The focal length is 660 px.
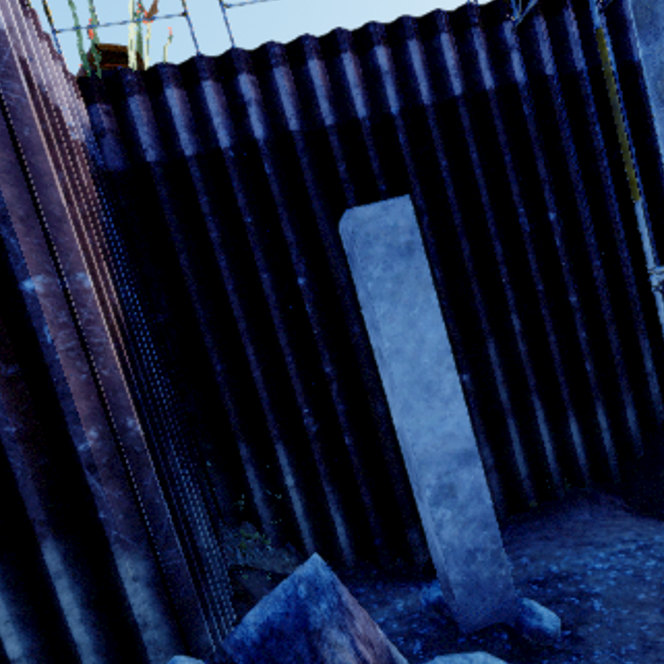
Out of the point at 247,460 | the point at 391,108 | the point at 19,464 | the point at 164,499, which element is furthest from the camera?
the point at 391,108

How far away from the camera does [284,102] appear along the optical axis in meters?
9.97

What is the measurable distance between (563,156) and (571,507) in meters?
5.41

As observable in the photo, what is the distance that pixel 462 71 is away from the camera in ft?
34.3

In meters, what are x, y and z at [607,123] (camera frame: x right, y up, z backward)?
(4.37, 3.22, -10.64)

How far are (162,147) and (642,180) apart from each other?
7329 mm

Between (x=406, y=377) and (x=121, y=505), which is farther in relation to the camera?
(x=406, y=377)

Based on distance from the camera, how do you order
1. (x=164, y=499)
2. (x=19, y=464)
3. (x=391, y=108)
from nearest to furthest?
(x=19, y=464) → (x=164, y=499) → (x=391, y=108)

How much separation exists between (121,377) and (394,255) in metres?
2.64

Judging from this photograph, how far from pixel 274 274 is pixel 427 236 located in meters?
2.32

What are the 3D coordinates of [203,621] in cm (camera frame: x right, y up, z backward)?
(-115, -262, -577)

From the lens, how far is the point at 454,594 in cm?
604

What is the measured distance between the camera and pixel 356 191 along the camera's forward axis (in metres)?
10.1

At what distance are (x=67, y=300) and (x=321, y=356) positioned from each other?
180 inches

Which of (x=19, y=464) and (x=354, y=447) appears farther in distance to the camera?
(x=354, y=447)

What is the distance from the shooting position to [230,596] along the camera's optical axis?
8181 mm

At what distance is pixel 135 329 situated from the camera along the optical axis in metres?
7.83

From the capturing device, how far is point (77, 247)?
592 centimetres

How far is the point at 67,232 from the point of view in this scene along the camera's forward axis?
5.89m

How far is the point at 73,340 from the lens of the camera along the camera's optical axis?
5632 mm

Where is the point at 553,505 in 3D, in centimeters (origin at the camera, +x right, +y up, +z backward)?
(348, -273, -980)

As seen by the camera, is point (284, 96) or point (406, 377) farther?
point (284, 96)

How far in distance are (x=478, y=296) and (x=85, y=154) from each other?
5540 mm
